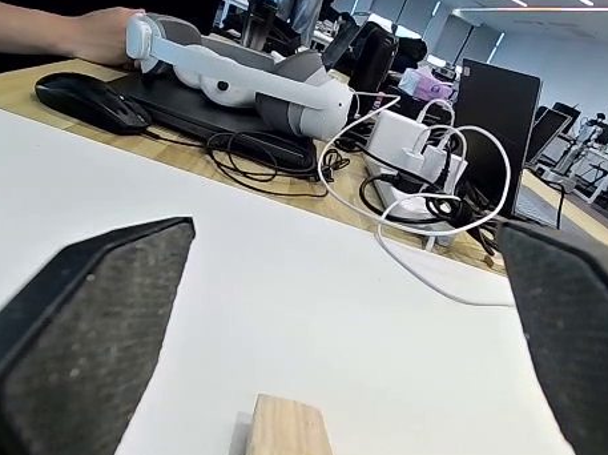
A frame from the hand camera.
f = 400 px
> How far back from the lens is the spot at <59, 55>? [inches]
Maybe 21.8 inches.
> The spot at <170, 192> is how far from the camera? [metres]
Somewhere near 0.355 metres.
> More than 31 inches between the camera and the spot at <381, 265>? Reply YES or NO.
NO.
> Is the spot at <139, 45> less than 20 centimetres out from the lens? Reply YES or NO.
NO.
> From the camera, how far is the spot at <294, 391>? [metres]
I'd estimate 0.218 metres.
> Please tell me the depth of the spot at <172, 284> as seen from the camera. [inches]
It's 3.6 inches away.
